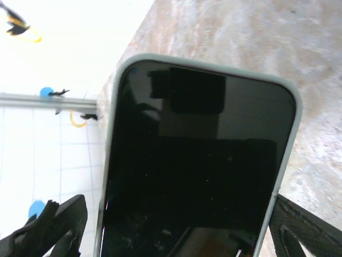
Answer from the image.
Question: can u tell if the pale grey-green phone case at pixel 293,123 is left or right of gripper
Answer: It's right for the pale grey-green phone case at pixel 293,123.

